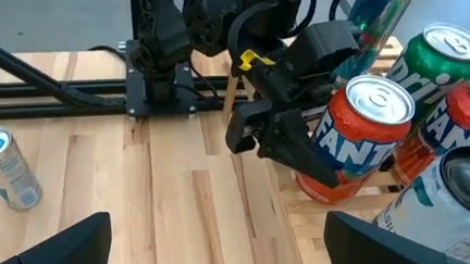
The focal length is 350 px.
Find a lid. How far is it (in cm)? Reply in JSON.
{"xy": [379, 98], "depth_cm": 27.6}
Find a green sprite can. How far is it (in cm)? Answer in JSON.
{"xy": [436, 63], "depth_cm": 32.1}
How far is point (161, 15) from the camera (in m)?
0.505
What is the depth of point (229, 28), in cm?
39.7
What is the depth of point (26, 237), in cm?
49.4
